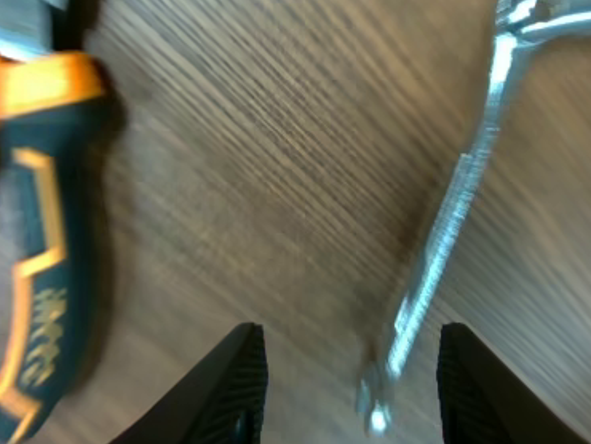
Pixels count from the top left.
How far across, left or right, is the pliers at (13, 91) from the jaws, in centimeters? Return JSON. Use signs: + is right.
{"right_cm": -7.4}
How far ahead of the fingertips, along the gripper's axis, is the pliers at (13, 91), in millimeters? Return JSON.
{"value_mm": 37}
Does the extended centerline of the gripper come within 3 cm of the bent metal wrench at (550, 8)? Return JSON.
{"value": false}
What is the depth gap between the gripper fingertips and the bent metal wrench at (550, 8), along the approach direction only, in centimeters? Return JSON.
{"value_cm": 7.0}
